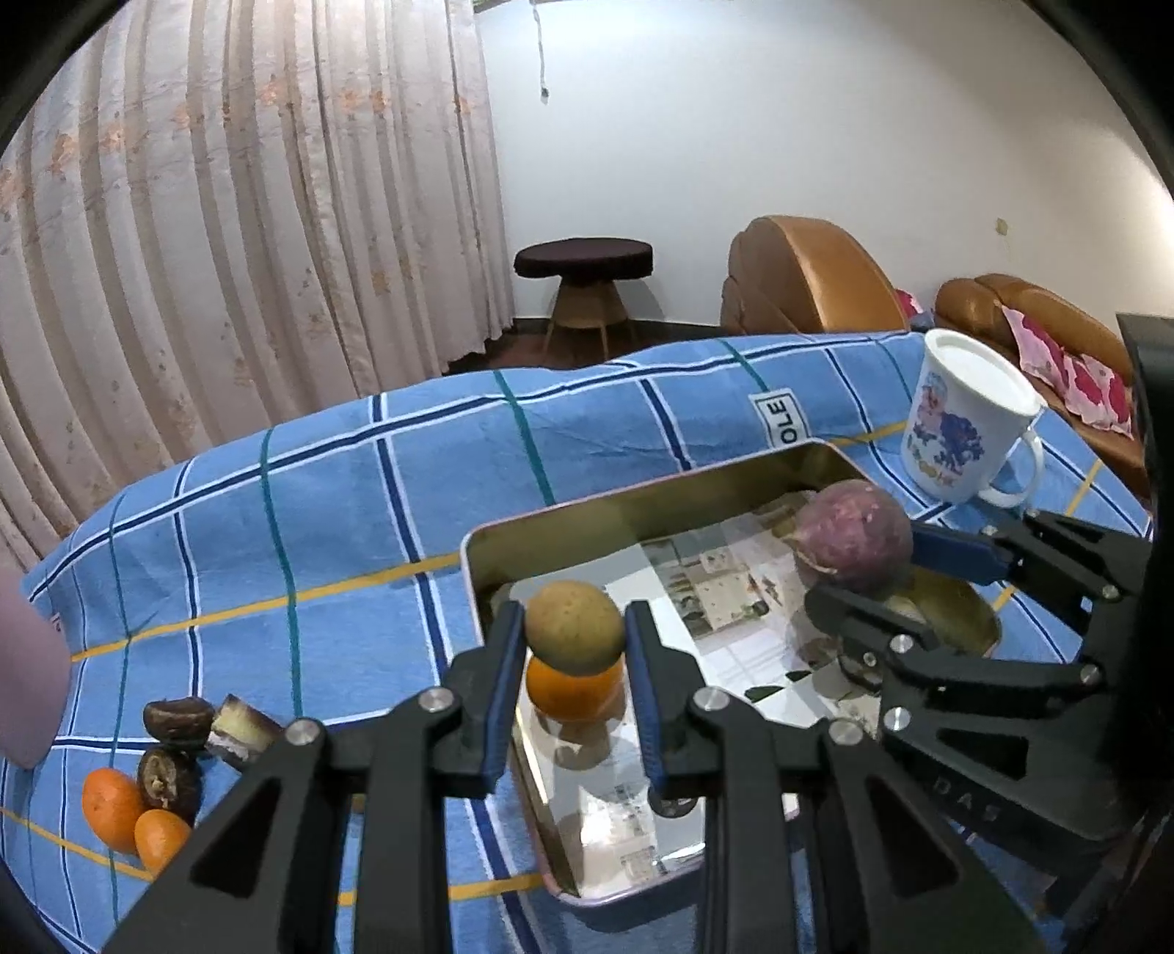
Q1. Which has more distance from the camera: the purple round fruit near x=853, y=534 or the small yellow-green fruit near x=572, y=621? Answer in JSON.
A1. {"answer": "purple round fruit"}

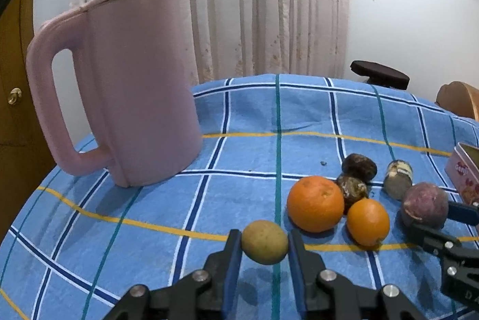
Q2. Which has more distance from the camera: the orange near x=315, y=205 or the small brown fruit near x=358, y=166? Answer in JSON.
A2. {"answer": "small brown fruit"}

